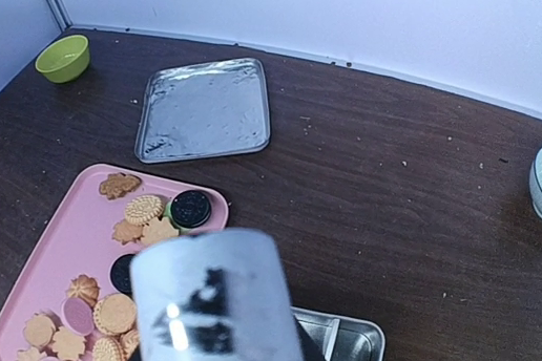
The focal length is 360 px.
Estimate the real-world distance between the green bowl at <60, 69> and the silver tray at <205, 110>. 11in
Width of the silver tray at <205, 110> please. 7in
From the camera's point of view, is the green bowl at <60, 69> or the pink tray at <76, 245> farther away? the green bowl
